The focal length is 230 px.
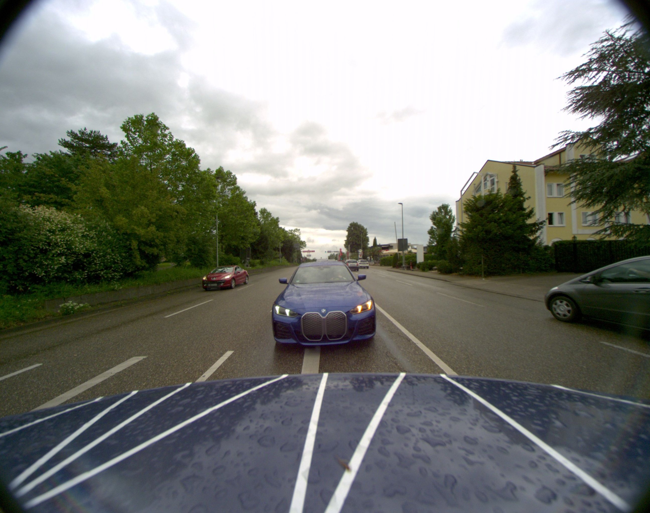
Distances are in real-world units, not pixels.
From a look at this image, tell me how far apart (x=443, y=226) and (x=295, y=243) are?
42196 millimetres

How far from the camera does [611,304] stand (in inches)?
173

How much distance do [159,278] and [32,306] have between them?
546 cm

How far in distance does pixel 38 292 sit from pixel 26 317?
4.54ft

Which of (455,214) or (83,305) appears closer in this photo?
(83,305)

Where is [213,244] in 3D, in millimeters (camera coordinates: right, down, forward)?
(-9259, -1220, 18651)

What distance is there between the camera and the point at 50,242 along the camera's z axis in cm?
756

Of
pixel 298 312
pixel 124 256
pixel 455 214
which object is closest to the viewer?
pixel 298 312

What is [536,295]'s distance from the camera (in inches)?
385

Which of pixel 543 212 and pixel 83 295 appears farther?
pixel 543 212

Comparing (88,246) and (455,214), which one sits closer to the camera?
(88,246)

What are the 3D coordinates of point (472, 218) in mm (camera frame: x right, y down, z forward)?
(10630, -2943, 16595)

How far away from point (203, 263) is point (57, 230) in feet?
34.5

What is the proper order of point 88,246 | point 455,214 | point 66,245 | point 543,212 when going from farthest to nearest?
1. point 455,214
2. point 543,212
3. point 88,246
4. point 66,245

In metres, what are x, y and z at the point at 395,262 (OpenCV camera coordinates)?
(10.44, 0.47, 34.68)

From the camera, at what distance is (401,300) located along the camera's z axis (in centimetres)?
866

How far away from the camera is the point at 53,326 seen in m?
6.91

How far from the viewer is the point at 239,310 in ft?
26.1

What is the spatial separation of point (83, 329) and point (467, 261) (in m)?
20.2

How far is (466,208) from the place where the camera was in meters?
16.5

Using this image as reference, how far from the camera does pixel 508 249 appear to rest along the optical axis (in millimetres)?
14878

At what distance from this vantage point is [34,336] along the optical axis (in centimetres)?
610

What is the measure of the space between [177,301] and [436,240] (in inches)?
1688
